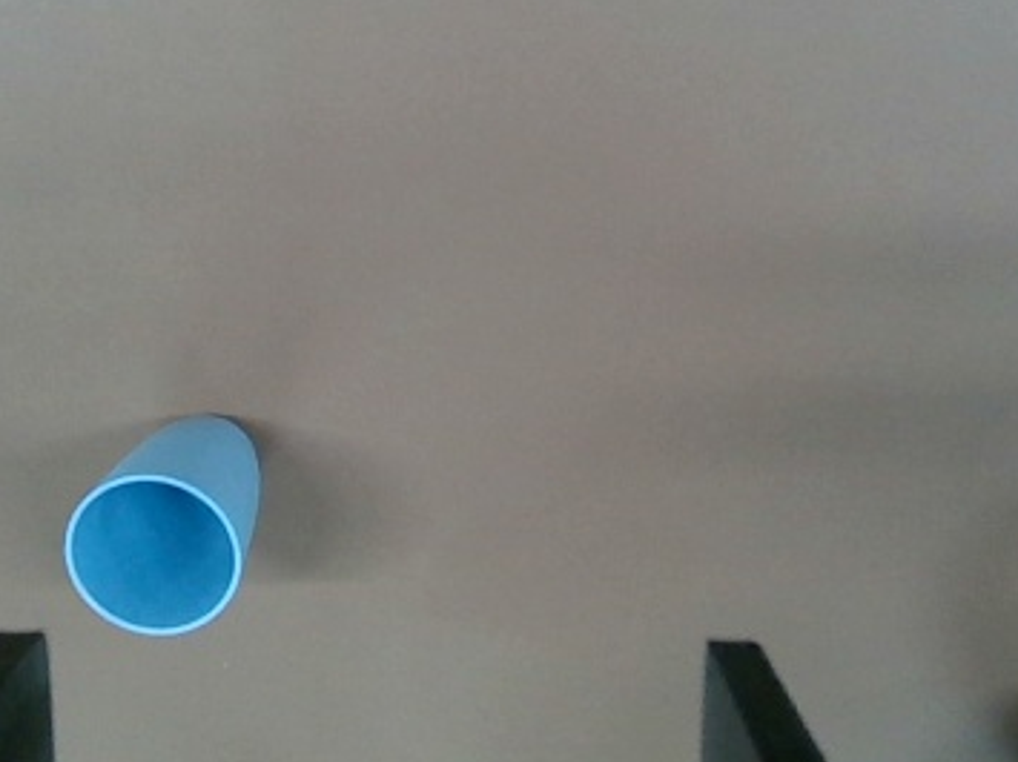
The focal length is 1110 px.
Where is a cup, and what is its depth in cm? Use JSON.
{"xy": [156, 542], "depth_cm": 55.0}
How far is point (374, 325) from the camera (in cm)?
57.3
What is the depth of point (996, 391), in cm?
57.7
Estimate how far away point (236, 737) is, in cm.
63.0
